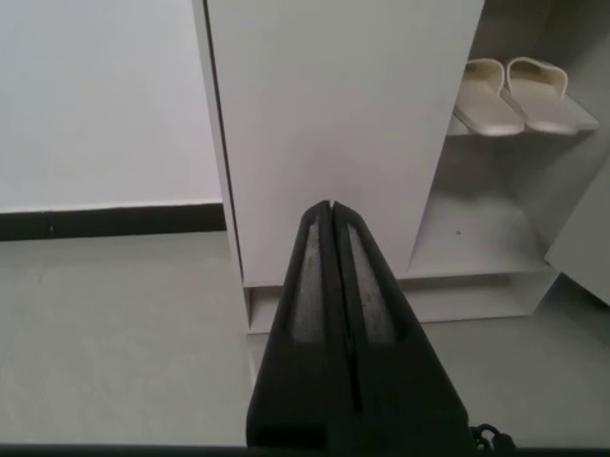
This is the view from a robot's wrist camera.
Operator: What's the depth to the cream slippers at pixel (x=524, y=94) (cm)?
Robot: ~65.4 cm
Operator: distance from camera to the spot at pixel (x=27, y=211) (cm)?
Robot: ~92.3 cm
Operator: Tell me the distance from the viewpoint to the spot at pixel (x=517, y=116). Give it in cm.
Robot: ~61.4 cm
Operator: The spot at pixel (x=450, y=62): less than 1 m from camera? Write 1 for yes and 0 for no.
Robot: 1
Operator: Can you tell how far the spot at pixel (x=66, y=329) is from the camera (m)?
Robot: ~0.824 m
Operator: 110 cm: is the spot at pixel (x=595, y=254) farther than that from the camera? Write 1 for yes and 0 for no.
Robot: 0
